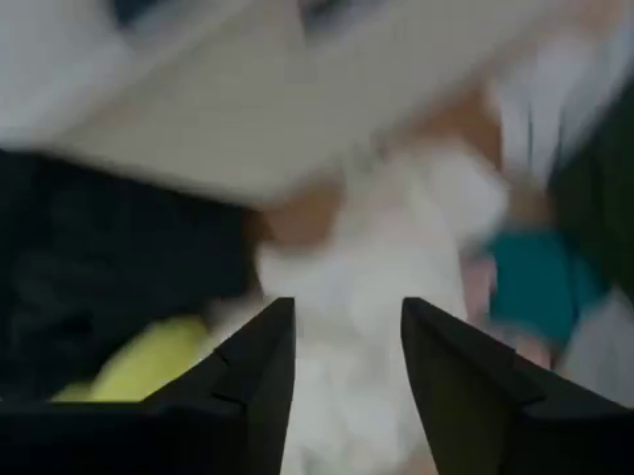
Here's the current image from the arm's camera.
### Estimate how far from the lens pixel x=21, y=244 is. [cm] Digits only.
26.8

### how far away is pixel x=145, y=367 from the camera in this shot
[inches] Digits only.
10.5

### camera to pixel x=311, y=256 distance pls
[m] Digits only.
0.323

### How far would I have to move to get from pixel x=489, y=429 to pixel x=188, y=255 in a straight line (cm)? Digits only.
23.7

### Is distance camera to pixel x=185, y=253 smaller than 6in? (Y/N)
N

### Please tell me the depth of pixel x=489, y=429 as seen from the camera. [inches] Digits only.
2.6

